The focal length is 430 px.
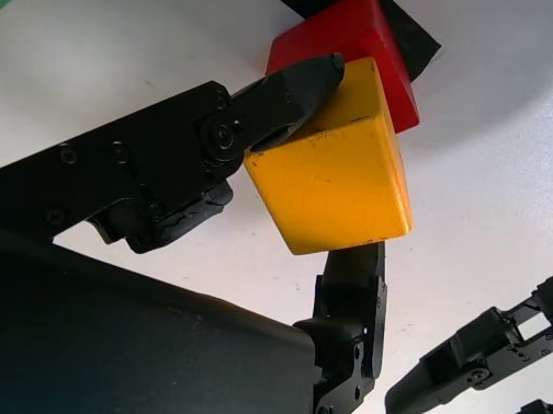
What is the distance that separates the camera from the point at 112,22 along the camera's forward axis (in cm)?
20.9

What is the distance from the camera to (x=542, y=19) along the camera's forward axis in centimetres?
19.4

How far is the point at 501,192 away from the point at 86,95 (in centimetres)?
24.8

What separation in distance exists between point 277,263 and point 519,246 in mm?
172

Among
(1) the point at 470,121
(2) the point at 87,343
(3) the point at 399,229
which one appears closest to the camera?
(2) the point at 87,343

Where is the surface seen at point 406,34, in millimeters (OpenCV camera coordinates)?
(60, -80, 203)

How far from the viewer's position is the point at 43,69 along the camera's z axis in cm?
22.8

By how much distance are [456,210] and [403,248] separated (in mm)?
46

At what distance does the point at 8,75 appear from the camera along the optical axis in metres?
0.231

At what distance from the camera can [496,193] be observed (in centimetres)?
26.4

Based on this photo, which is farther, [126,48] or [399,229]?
[126,48]

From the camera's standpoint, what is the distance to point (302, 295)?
1.165 feet

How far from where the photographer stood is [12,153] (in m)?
0.270

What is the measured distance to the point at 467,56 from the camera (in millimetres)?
208

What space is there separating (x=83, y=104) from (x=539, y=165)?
26.1cm

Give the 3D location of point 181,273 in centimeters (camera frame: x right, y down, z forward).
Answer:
(-7.7, 5.4, 34.6)

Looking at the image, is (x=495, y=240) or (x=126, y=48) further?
(x=495, y=240)
